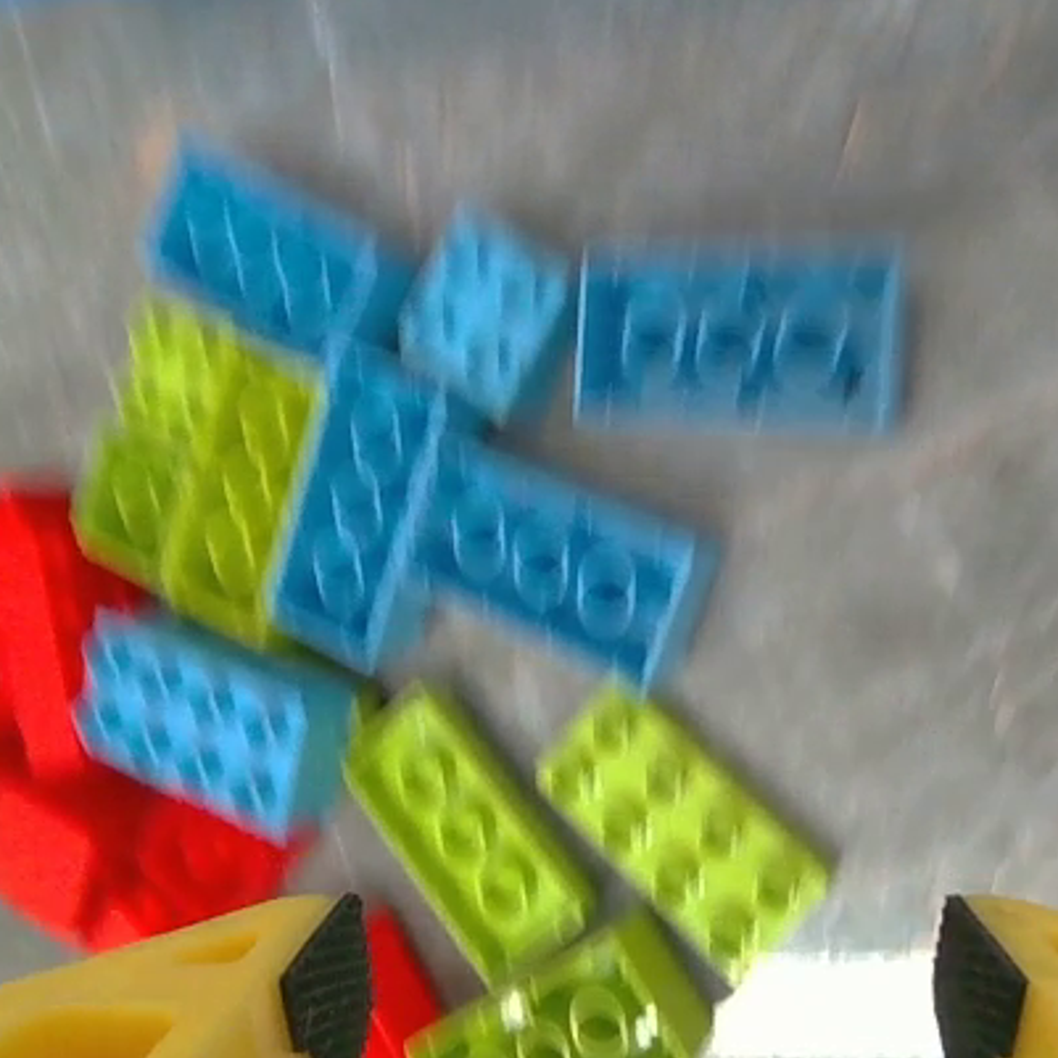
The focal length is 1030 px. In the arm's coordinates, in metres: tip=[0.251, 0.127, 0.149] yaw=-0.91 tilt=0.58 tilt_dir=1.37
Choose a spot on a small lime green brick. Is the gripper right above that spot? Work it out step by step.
Small lime green brick: pixel (473, 845)
Where the gripper would land: (901, 709)
Error right in the image: about -0.098 m
Error up in the image: about -0.037 m
Image right, in the arm's axes = (cos(yaw), sin(yaw)) = (cos(-0.91), sin(-0.91)) = (0.614, -0.790)
Image up, in the arm's axes = (-sin(yaw), cos(yaw)) = (0.790, 0.614)
Move = error right * image right + error up * image up = -0.098 * (0.614, -0.790) + (-0.037) * (0.790, 0.614) = (-0.089, 0.055) m
Target = tip + move = (0.251, 0.127) + (-0.089, 0.055) = (0.162, 0.182) m
Distance to move = sqrt((-0.089)^2 + 0.055^2) = 0.105 m
Lined up (within 0.02 m)? 0.105 >= 0.02, so no
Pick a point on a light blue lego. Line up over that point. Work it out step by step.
Light blue lego: pixel (486, 310)
Where the gripper would land: (901, 709)
Error right in the image: about -0.085 m
Error up in the image: about 0.085 m
Image right, in the arm's axes = (cos(yaw), sin(yaw)) = (cos(-0.91), sin(-0.91)) = (0.614, -0.790)
Image up, in the arm's axes = (-sin(yaw), cos(yaw)) = (0.790, 0.614)
Move = error right * image right + error up * image up = -0.085 * (0.614, -0.790) + 0.085 * (0.790, 0.614) = (0.015, 0.119) m
Target = tip + move = (0.251, 0.127) + (0.015, 0.119) = (0.266, 0.246) m
Distance to move = sqrt(0.015^2 + 0.119^2) = 0.120 m
Lined up to begin with (within 0.02 m)? 0.120 >= 0.02, so no
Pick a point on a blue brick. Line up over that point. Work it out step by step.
Blue brick: pixel (708, 336)
Where the gripper would land: (901, 709)
Error right in the image: about -0.034 m
Error up in the image: about 0.076 m
Image right, in the arm's axes = (cos(yaw), sin(yaw)) = (cos(-0.91), sin(-0.91)) = (0.614, -0.790)
Image up, in the arm's axes = (-sin(yaw), cos(yaw)) = (0.790, 0.614)
Move = error right * image right + error up * image up = -0.034 * (0.614, -0.790) + 0.076 * (0.790, 0.614) = (0.039, 0.074) m
Target = tip + move = (0.251, 0.127) + (0.039, 0.074) = (0.290, 0.201) m
Distance to move = sqrt(0.039^2 + 0.074^2) = 0.084 m
Lined up to begin with (within 0.02 m)? 0.084 >= 0.02, so no
